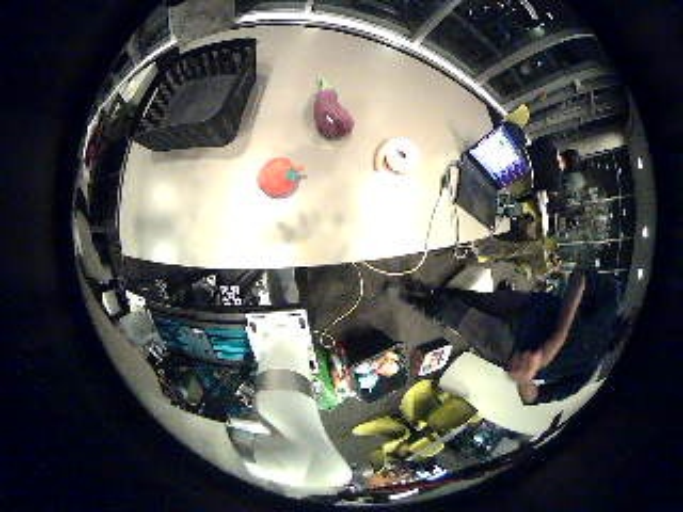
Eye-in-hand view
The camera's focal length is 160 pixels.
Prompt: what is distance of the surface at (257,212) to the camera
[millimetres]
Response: 333mm

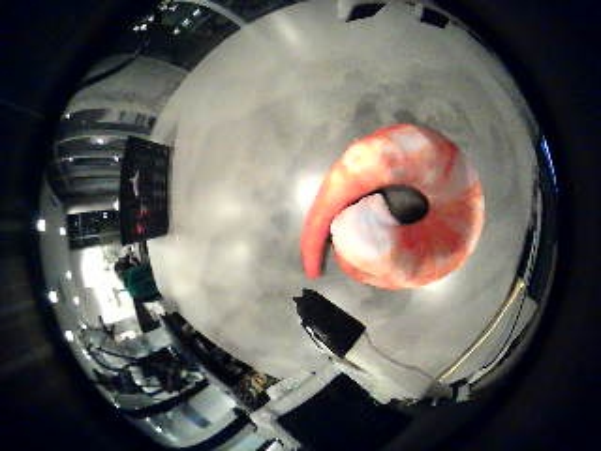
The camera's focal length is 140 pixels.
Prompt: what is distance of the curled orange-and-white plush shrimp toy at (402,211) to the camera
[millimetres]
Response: 96mm

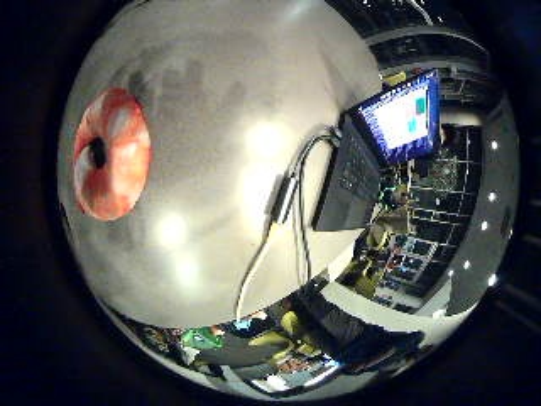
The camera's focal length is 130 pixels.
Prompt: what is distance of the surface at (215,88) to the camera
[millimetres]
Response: 111mm

